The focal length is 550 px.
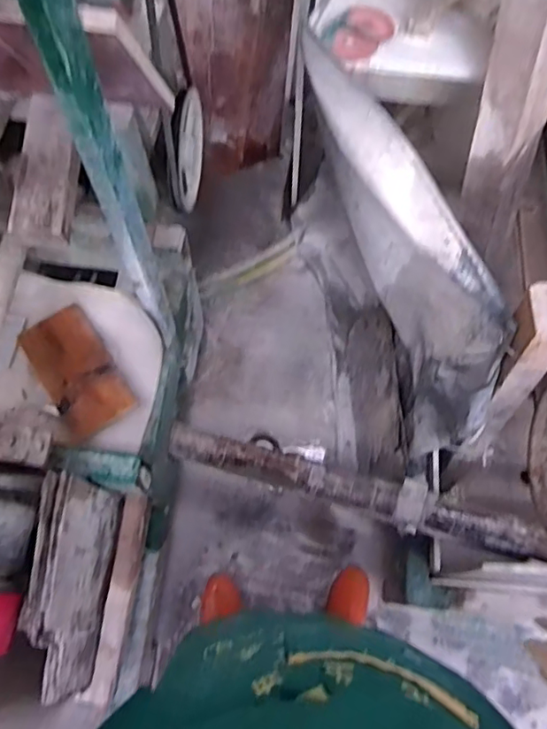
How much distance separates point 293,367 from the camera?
4.684ft

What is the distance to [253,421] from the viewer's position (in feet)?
4.588

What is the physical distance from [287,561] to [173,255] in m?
0.717

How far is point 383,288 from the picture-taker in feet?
3.812

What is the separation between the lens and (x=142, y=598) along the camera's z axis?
1.037 m

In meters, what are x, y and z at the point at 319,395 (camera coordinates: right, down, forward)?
(0.119, 0.078, 1.412)

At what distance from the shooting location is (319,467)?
3.346 feet

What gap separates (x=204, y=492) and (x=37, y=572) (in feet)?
1.998

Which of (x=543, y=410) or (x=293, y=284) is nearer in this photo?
(x=543, y=410)

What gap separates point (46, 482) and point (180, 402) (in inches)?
17.41

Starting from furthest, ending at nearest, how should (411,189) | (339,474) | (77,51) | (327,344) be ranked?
(327,344) → (339,474) → (411,189) → (77,51)

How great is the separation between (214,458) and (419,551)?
1.459 feet

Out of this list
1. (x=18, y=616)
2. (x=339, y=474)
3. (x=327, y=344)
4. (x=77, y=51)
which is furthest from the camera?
(x=327, y=344)

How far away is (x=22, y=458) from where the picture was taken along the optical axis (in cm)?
75.7

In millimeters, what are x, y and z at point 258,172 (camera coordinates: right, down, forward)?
(-42, -559, 1605)

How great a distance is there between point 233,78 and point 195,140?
416 mm

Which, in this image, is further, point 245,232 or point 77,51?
point 245,232

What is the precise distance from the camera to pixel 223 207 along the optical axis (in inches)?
60.98

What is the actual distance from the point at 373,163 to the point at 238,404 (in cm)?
68.9

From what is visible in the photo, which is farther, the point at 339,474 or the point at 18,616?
the point at 339,474

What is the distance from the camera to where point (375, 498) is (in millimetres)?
989

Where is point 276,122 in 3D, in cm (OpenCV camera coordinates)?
(0.9, -66.9, 152.9)

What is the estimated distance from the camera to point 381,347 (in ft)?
4.144
